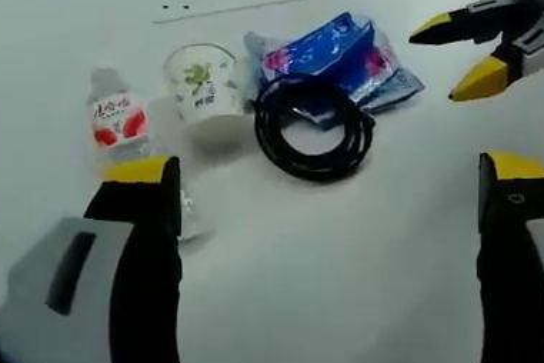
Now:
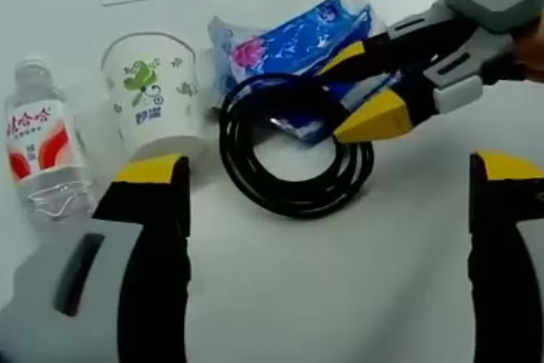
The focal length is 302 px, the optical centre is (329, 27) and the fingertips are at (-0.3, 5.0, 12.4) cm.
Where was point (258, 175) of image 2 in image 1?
[284, 148]
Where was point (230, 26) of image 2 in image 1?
[262, 38]
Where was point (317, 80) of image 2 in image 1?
[330, 79]
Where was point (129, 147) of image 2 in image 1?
[189, 126]
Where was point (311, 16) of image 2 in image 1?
[328, 29]
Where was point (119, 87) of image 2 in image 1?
[181, 83]
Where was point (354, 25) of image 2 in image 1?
[360, 35]
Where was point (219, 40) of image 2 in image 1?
[253, 50]
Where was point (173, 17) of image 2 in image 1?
[214, 31]
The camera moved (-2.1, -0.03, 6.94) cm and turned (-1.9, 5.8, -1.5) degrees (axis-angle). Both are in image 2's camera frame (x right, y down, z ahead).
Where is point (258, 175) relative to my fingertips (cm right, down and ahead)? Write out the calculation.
Match in image 1: (284, 148)
Lens distortion: too large to triangulate
Estimated depth ≈ 17.6 cm
Right of the camera ≈ -4.7 cm
Down from the camera ≈ 9.7 cm
From the fingertips = (right, down, depth) - fingertips = (-4.7, 9.7, 17.6) - (-0.3, 5.0, 12.4) = (-4.4, 4.7, 5.2) cm
Between the fingers? no
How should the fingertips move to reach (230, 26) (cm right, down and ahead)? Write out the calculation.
Match in image 1: (262, 38)
Lens distortion: small
With the camera's turn undone = (262, 38) rotated by (1.9, -5.8, 1.5) degrees = (229, 26)
Disparity in x = 229 - 230 = -1 px, too small to triangulate
Estimated depth ≈ 29.6 cm
Right of the camera ≈ -10.1 cm
Down from the camera ≈ -0.1 cm
From the fingertips = (right, down, depth) - fingertips = (-10.1, -0.1, 29.6) - (-0.3, 5.0, 12.4) = (-9.8, -5.1, 17.2) cm
Between the fingers? no
